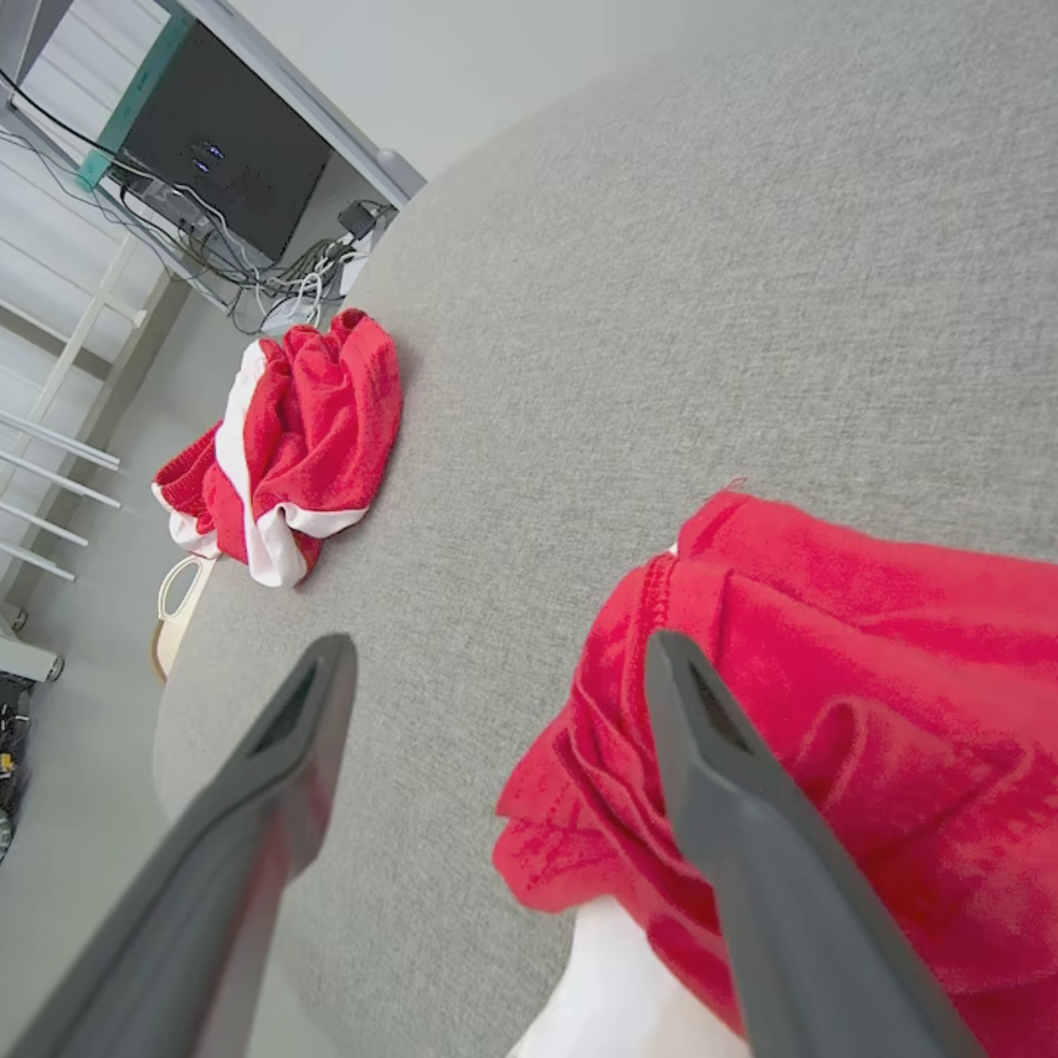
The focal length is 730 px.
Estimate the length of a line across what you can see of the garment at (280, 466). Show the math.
Physical span ≈ 15.0 cm
Endpoints: (217, 555), (380, 326)
Apparent span = √((380 - 217)² + (555 - 326)²) = 281 px
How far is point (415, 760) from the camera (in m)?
0.262
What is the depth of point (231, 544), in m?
0.389
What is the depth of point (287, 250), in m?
2.231
